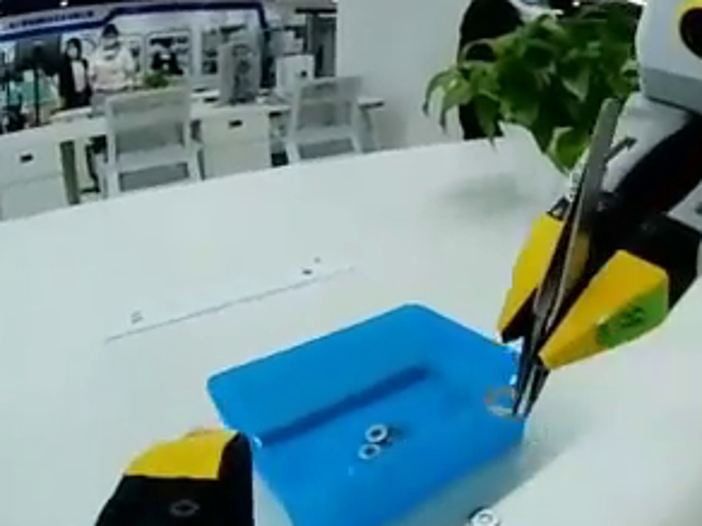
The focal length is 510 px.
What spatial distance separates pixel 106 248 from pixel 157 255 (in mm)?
110

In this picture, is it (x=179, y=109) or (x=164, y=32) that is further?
(x=164, y=32)

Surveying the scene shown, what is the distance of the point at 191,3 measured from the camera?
537.9cm

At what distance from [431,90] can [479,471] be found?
67.5 centimetres

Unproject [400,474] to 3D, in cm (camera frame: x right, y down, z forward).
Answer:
(1.8, 10.5, 23.8)

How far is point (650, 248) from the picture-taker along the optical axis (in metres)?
0.149

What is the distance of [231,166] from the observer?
2.691 metres

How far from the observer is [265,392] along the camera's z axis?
1.040ft

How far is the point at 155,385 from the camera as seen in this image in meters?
0.379

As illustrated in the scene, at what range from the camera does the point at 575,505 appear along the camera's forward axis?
0.234 meters

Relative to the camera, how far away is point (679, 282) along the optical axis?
0.144m

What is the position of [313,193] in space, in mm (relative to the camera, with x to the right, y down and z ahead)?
(-70, -124, 921)

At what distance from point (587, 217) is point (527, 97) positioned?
604mm

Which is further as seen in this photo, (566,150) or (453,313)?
(566,150)

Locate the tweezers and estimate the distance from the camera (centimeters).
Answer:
(566, 255), 15.4 centimeters

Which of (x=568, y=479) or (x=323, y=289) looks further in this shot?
(x=323, y=289)

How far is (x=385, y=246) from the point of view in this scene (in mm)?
638

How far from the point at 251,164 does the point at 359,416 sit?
8.384ft
